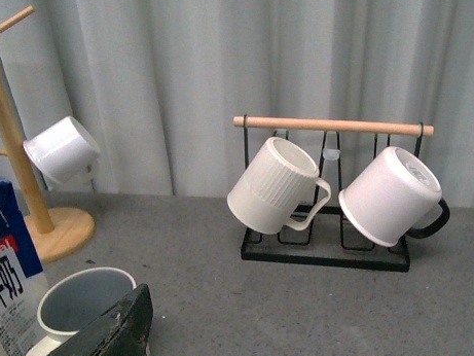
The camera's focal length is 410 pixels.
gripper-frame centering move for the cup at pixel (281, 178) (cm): left by 0.6 / down by 14.1
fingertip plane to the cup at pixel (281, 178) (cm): 34.5
